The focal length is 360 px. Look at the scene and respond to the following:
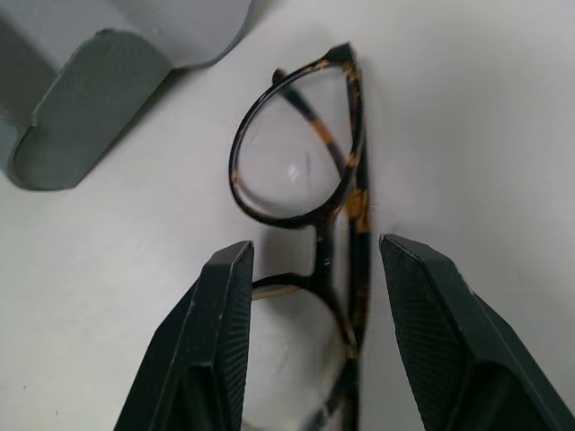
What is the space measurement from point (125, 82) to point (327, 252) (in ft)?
0.26

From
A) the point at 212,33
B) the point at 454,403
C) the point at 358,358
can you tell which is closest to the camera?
the point at 454,403

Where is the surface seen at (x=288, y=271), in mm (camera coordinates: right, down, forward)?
(2, 18, 109)

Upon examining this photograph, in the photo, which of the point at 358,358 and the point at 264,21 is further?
the point at 264,21

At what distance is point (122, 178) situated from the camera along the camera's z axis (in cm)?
12.2

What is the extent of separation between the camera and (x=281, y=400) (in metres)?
0.10

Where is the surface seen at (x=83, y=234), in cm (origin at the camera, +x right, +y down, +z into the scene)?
(-6.7, 0.7, 12.0)

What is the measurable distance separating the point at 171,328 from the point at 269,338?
4.6 centimetres

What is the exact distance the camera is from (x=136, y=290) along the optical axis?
11.5 cm

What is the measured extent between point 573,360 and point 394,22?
0.12 meters

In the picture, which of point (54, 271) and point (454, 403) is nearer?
point (454, 403)

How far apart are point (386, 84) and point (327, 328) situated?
8.0 centimetres

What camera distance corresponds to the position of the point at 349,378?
0.10 metres

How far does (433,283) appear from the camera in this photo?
0.233ft

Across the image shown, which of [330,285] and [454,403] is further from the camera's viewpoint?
[330,285]

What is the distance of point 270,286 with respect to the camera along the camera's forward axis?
10.9cm

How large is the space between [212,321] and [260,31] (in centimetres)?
10.3

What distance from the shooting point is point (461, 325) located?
6.2 centimetres

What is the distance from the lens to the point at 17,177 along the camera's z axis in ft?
0.32

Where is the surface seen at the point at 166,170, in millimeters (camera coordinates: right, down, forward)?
(-39, -15, 121)

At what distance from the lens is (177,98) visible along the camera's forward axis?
0.409 ft

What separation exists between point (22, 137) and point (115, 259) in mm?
46

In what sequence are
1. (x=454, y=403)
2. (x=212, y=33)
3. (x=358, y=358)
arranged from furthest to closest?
(x=212, y=33)
(x=358, y=358)
(x=454, y=403)
